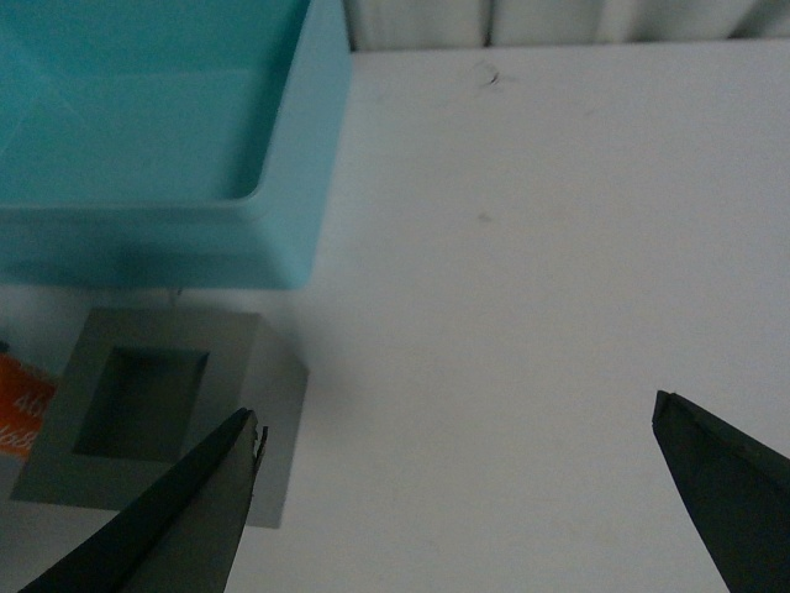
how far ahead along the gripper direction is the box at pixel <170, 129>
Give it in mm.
About 353 millimeters, forward only.
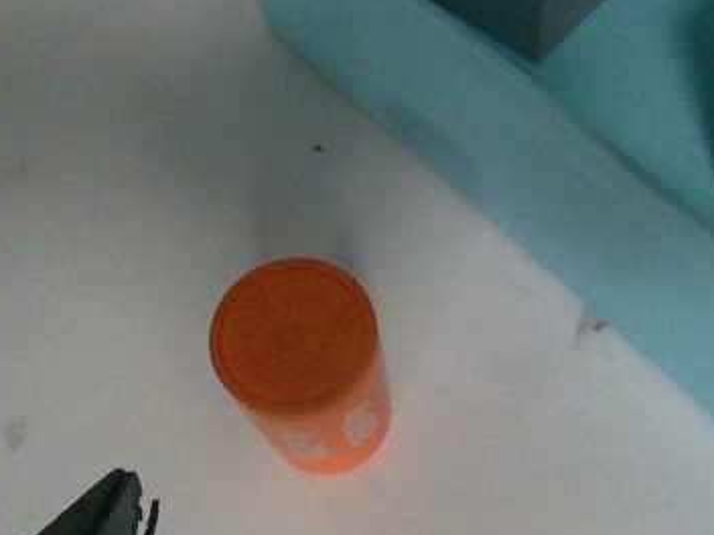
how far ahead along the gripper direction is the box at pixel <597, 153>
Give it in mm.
About 119 millimeters, forward only.
